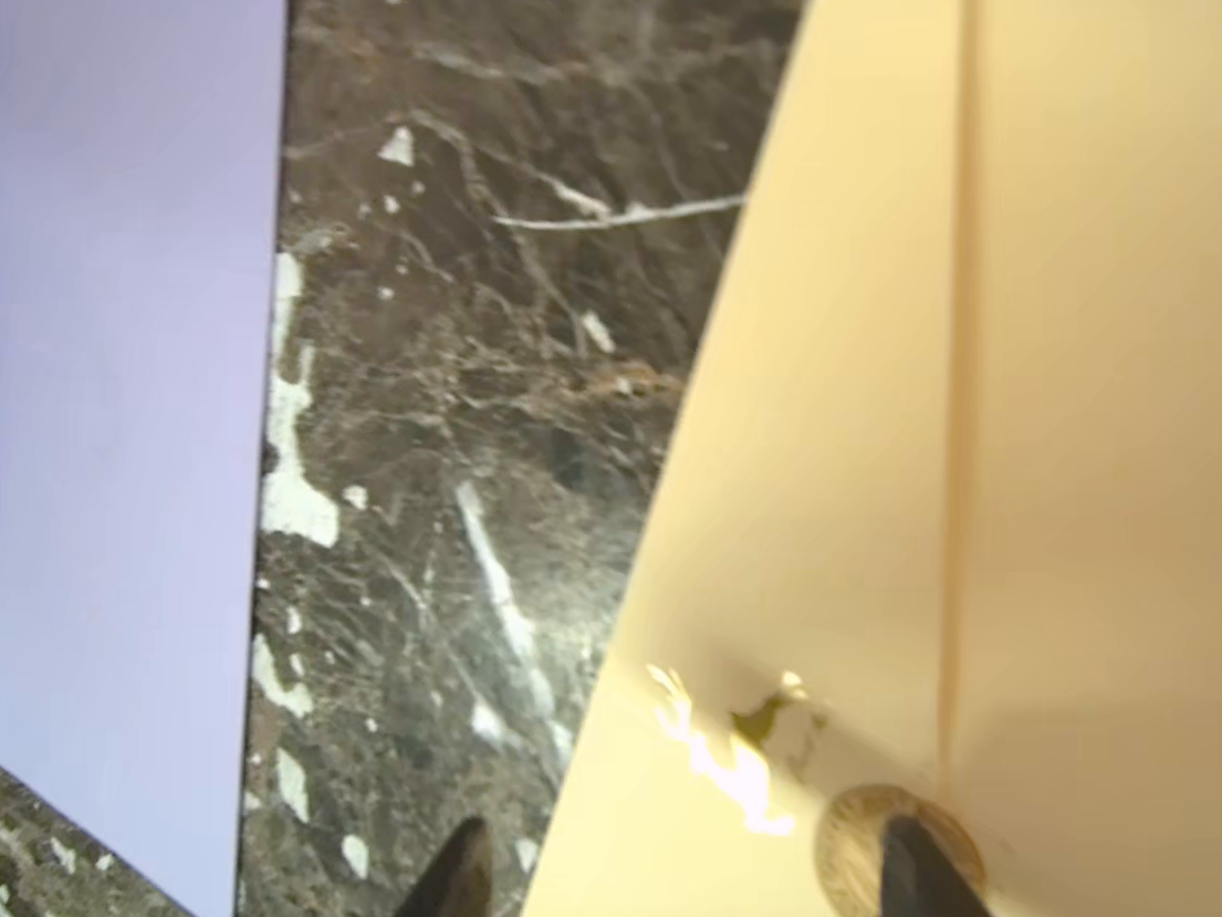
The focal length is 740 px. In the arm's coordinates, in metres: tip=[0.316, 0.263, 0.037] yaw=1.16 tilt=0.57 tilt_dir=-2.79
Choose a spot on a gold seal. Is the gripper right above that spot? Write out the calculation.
Gold seal: pixel (848, 853)
Going straight down, the gripper lands at: (743, 779)
Error right in the picture ≈ 0.016 m
Error up in the picture ≈ -0.007 m
Picture right, in the arm's axes = (cos(yaw), sin(yaw)) = (cos(1.16), sin(1.16)) = (0.399, 0.917)
Picture up, in the arm's axes = (-sin(yaw), cos(yaw)) = (-0.917, 0.399)
Move = error right * picture right + error up * picture up = 0.016 * (0.399, 0.917) + (-0.007) * (-0.917, 0.399) = (0.013, 0.012) m
Target = tip + move = (0.316, 0.263) + (0.013, 0.012) = (0.329, 0.275) m
Length of the move = sqrt(0.013^2 + 0.012^2) = 0.018 m
Lined up (within 0.02 m)? 0.018 < 0.02, so yes
